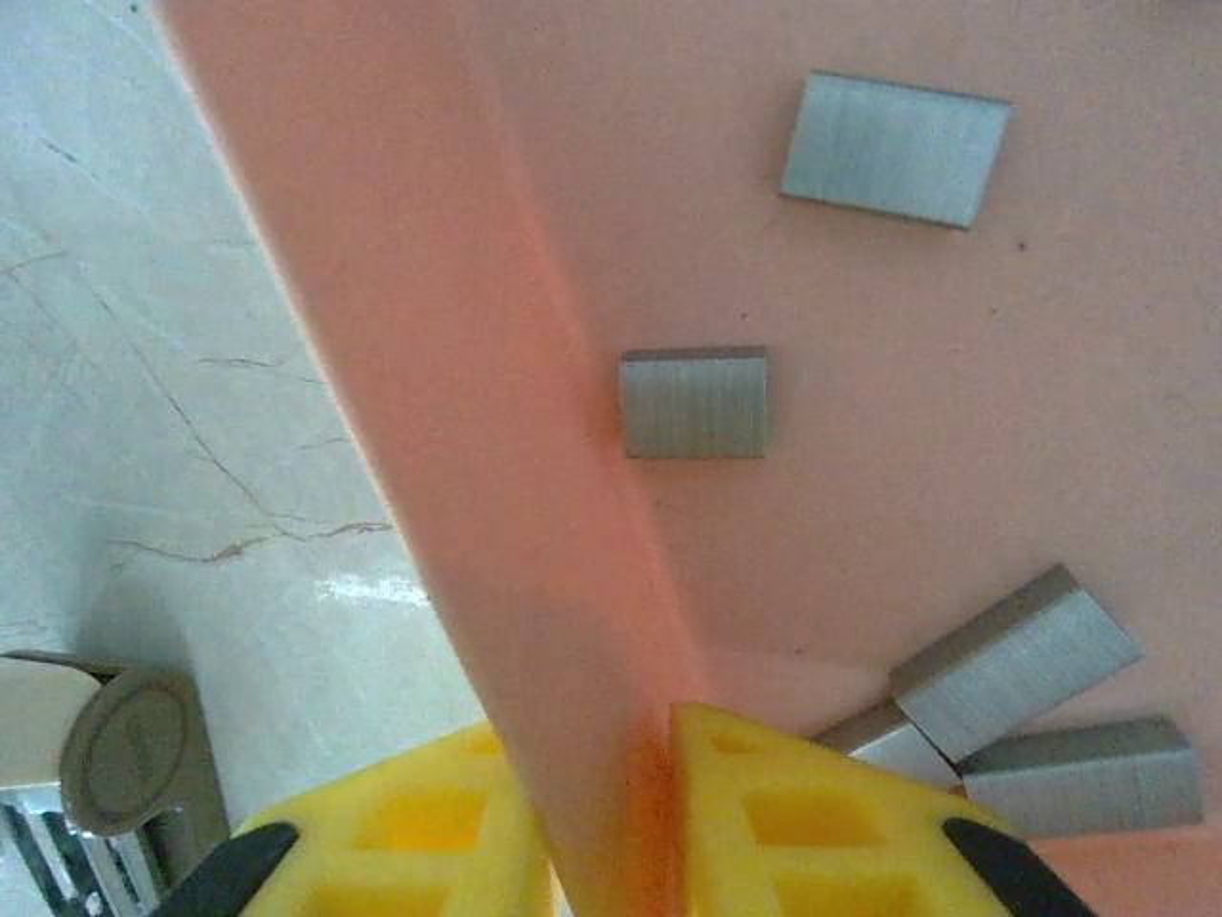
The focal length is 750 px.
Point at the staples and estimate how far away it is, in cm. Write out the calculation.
Position in the image: (697, 402)
Endpoints: (622, 408), (769, 402)
Size in pixels = √((769 - 622)² + (408 - 402)²) = 147 px
Real size ≈ 1.7 cm
Depth = focal length · real size / size in pixels = 750 · 1.7 / 147 = 8.7 cm
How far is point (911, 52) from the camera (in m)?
0.078
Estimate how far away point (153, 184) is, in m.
0.101
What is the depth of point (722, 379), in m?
0.088
